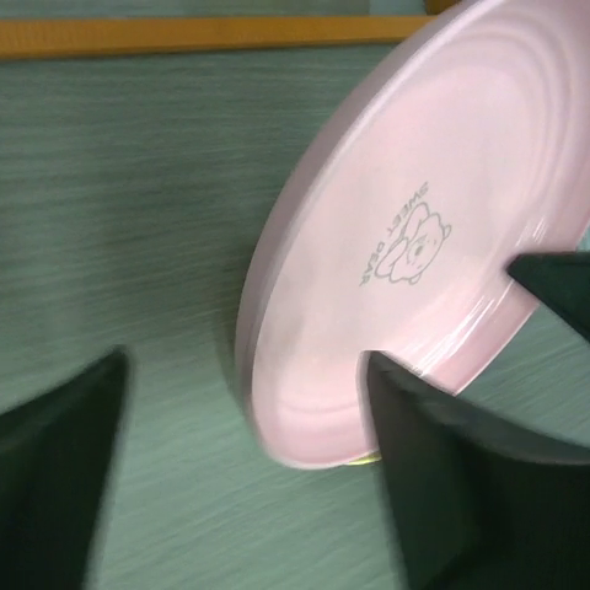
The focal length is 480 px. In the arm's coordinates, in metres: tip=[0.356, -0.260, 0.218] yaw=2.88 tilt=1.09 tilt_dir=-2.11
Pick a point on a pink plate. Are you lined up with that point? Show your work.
Pink plate: at (475, 150)
Where the gripper would land if lowered straight down: (250, 356)
Error right in the picture ≈ 0.086 m
Error up in the picture ≈ 0.079 m
Picture right, in the arm's axes = (cos(yaw), sin(yaw)) = (cos(2.88), sin(2.88)) = (-0.966, 0.259)
Picture up, in the arm's axes = (-sin(yaw), cos(yaw)) = (-0.259, -0.966)
Move = error right * picture right + error up * picture up = 0.086 * (-0.966, 0.259) + 0.079 * (-0.259, -0.966) = (-0.104, -0.054) m
Goal = tip + move = (0.356, -0.260) + (-0.104, -0.054) = (0.252, -0.314) m
Length of the move = sqrt((-0.104)^2 + (-0.054)^2) = 0.117 m
Lined up (within 0.02 m)? 0.117 >= 0.02, so no
